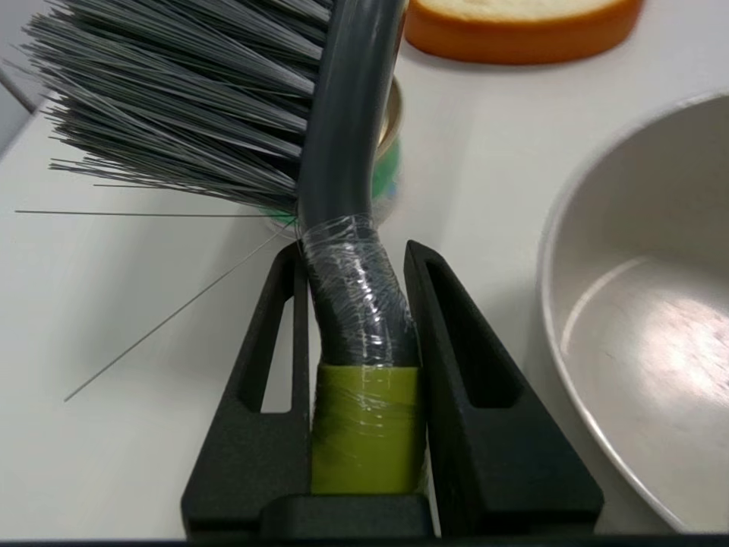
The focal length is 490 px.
How far into the scene is point (209, 292), counting from the camera?
(A) 14.7 in
(B) 3.9 in
(C) 7.6 in
(C) 7.6 in

Say how far point (724, 394) is from point (461, 227).
(A) 6.6 in
(B) 3.7 in
(B) 3.7 in

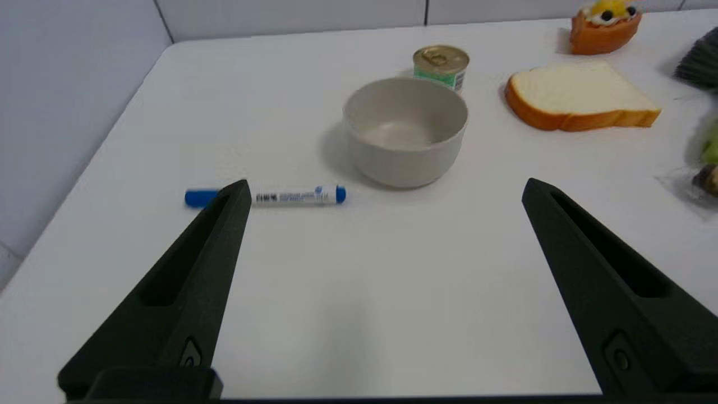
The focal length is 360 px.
How far into the scene is point (443, 79), counting from the camera?
(A) 6.4 in
(B) 10.2 in
(C) 25.8 in
(D) 16.3 in
(D) 16.3 in

Say how far point (128, 258) is from point (443, 79).
(A) 25.1 in
(B) 14.2 in
(B) 14.2 in

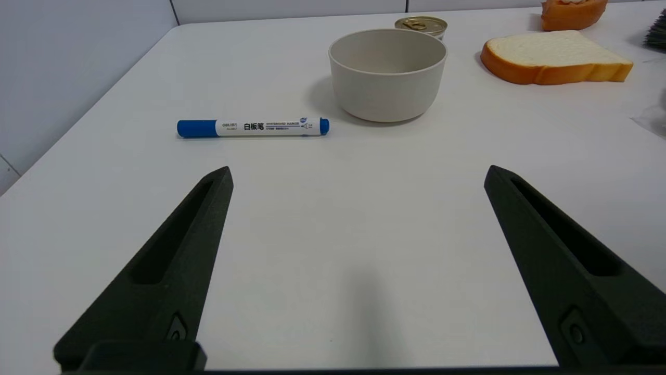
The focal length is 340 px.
How far into the scene is point (14, 202), counting from the camera?
(A) 21.7 in
(B) 44.4 in
(C) 10.6 in
(D) 5.2 in
(C) 10.6 in

Say how far point (319, 87) is from point (323, 197).
(A) 15.9 in
(B) 34.8 in
(C) 7.2 in
(C) 7.2 in

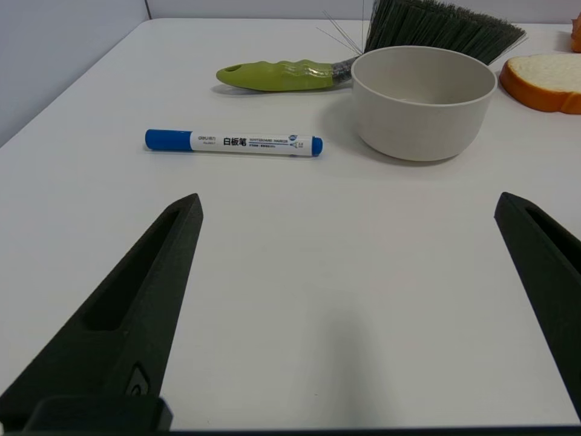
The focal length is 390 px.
How far into the scene is point (506, 181), counting from the camera?
(A) 11.1 in
(B) 20.6 in
(A) 11.1 in

Say how far point (506, 181) is from point (164, 163).
(A) 14.8 in
(B) 5.4 in
(C) 10.5 in
(D) 7.5 in
(C) 10.5 in

